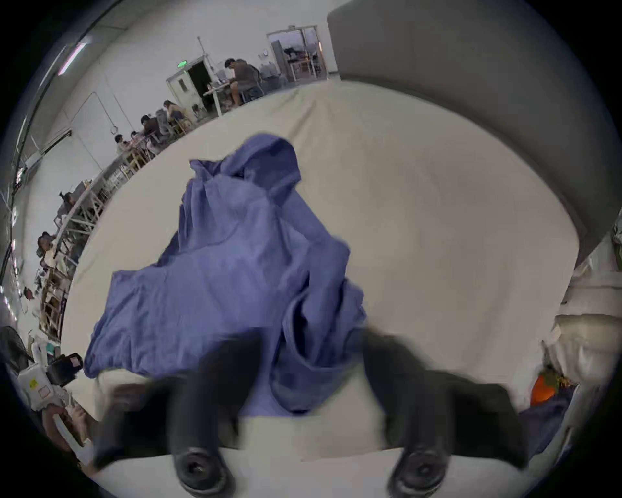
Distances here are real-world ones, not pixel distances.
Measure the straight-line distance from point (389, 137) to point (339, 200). ~20.4 centimeters
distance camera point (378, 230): ~19.1 centimeters
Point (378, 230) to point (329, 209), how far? ~6.5 centimeters
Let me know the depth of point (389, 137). ~29.4 centimeters
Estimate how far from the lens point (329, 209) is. ~22.1 centimeters
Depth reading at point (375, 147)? ~28.0 centimeters
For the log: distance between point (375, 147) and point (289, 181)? ~16.8 centimeters
